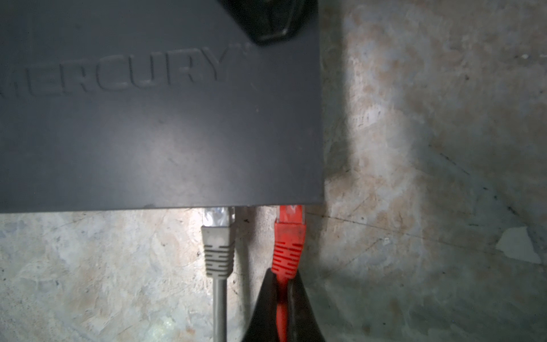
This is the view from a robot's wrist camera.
### Quick one: how much further out is the surface at x=354, y=268 than the surface at x=256, y=96? Reply in plain English.
My estimate is 22 millimeters.

### please estimate depth for the surface at x=410, y=29
Reply in plain English.
The surface at x=410, y=29 sits about 88 millimeters away.

### Tell me how far into the scene the surface at x=430, y=62 sits, measured from the camera. Reply in plain English.
The surface at x=430, y=62 sits about 88 millimeters away.

